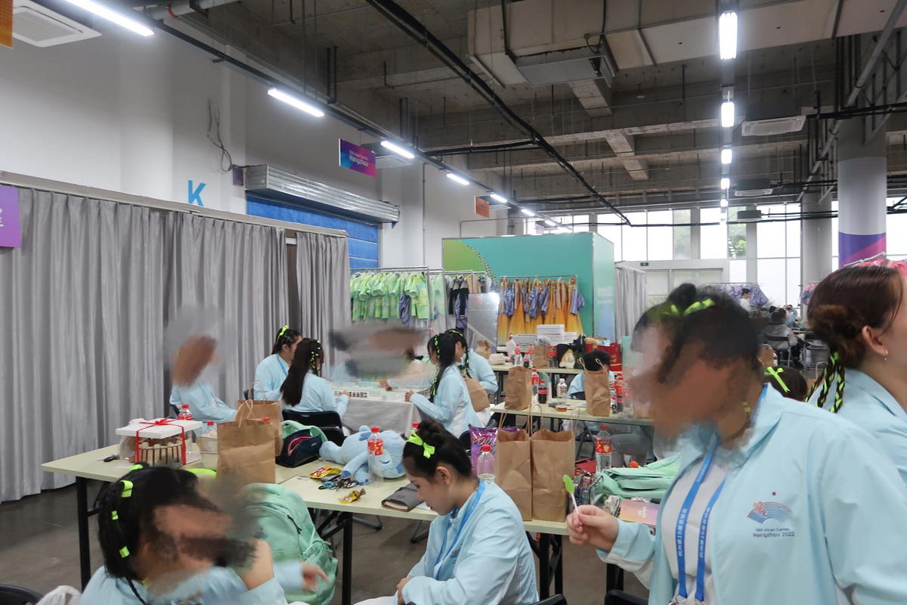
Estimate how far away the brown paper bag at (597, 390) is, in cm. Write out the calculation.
Endpoints: (596, 370), (600, 417)
Actual size ≈ 35.7 cm
Apparent size = √((600 − 596)² + (417 − 370)²) = 47 px
Focal length ≈ 560 px
Distance = focal length × actual size ÷ apparent size = 560 × 35.7 ÷ 47 = 425.4 cm
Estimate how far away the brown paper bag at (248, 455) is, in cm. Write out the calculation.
Endpoints: (246, 419), (246, 484)
Actual size ≈ 31.3 cm
Apparent size = 484 − 419 = 65 px
Distance = focal length × actual size ÷ apparent size = 560 × 31.3 ÷ 65 = 269.7 cm
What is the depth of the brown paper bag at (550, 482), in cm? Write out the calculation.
Endpoints: (552, 431), (552, 521)
Actual size ≈ 38.3 cm
Apparent size = 521 − 431 = 90 px
Distance = focal length × actual size ÷ apparent size = 560 × 38.3 ÷ 90 = 238.3 cm
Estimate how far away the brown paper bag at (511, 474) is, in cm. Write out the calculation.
Endpoints: (521, 429), (523, 520)
Actual size ≈ 38.8 cm
Apparent size = √((523 − 521)² + (520 − 429)²) = 91 px
Distance = focal length × actual size ÷ apparent size = 560 × 38.8 ÷ 91 = 238.8 cm
